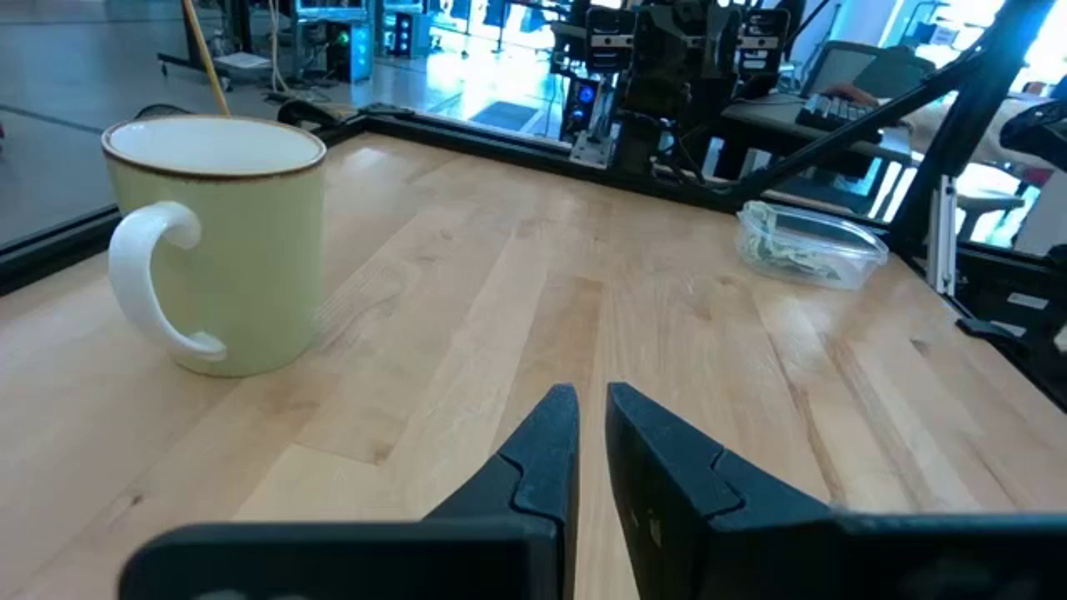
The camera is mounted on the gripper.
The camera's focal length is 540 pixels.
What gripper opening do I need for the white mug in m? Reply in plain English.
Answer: Looks like 0.097 metres.
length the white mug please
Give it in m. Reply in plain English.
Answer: Around 0.142 metres long.
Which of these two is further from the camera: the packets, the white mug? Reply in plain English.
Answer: The packets is further away.
